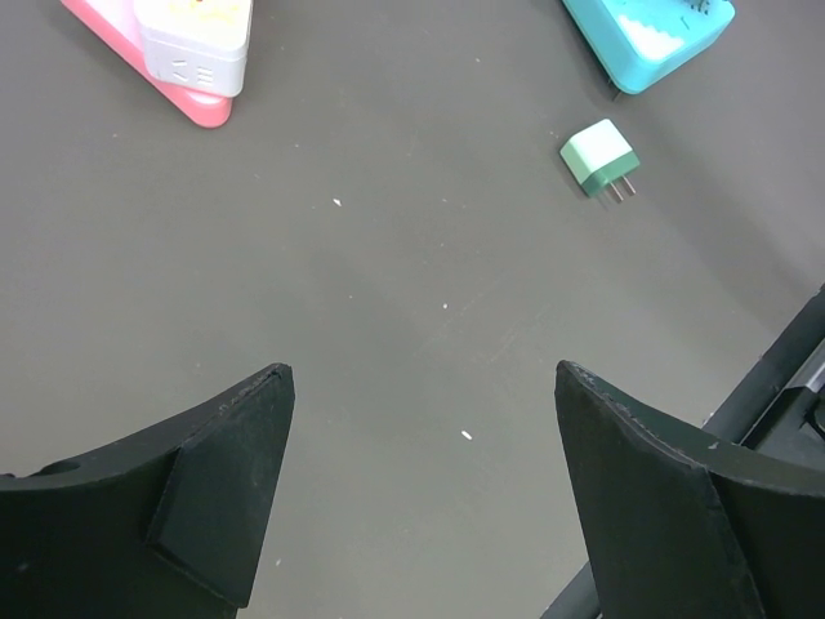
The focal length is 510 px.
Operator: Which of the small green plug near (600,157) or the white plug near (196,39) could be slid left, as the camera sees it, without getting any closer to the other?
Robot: the white plug
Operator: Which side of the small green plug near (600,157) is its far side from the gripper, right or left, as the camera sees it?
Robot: right
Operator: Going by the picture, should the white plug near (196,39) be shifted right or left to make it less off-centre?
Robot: right
